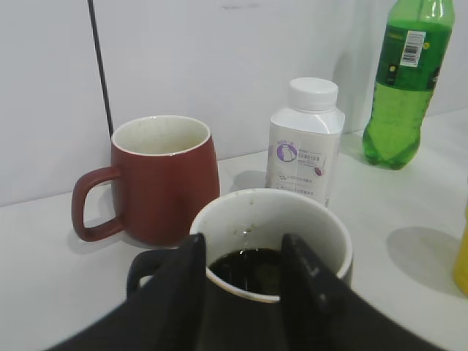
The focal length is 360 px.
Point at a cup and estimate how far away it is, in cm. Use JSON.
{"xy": [163, 171], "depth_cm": 25.8}
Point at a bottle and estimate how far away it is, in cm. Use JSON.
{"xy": [418, 32], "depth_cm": 34.4}
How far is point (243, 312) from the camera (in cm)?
14.7
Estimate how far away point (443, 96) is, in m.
0.570
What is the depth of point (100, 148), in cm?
36.1
